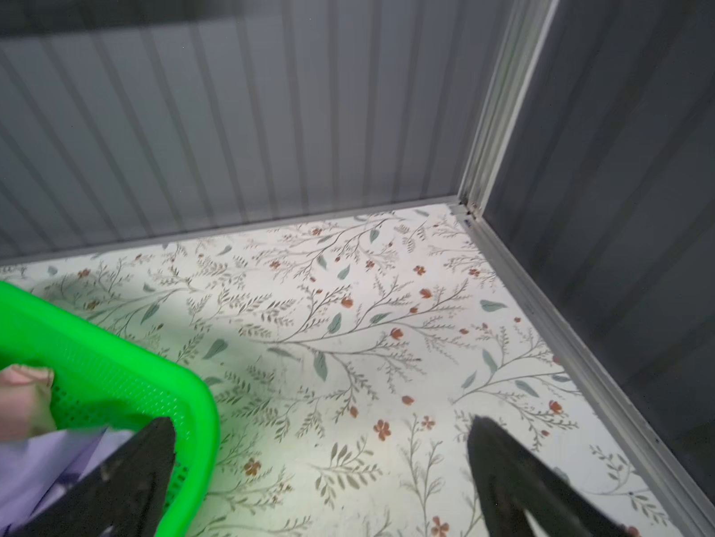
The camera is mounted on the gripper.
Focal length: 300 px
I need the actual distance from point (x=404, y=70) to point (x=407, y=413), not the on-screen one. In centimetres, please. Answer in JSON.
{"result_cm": 41.6}

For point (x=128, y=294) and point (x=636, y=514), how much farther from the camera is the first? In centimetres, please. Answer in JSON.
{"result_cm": 12.3}

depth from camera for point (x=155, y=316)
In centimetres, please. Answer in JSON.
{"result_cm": 37.8}

